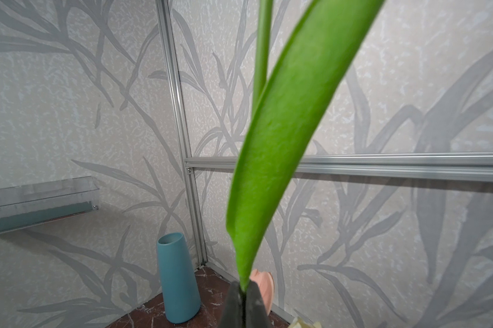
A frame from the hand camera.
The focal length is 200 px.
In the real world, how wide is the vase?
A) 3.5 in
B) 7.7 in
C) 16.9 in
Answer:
A) 3.5 in
